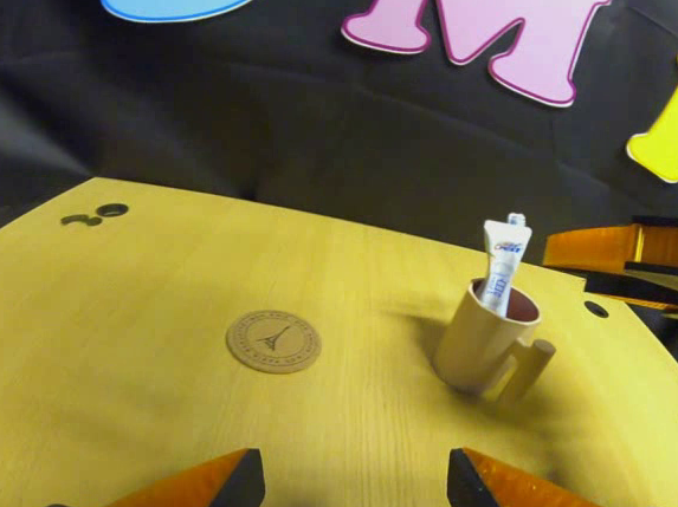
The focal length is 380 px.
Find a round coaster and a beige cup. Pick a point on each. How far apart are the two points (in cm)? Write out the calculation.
Round coaster: pixel (271, 338), depth ≈ 36.5 cm
Beige cup: pixel (486, 344), depth ≈ 32.5 cm
Gap in the image plane ≈ 20.2 cm
Depth gap = 36.5 - 32.5 = 4.0 cm
Total distance = √(gap in the image plane² + depth gap²) = √(20.2² + 4.0²) = 20.6 cm
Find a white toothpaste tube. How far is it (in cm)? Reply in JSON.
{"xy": [508, 235], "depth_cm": 32.1}
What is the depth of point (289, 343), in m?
0.366
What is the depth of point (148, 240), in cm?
46.0
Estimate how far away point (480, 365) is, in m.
0.339
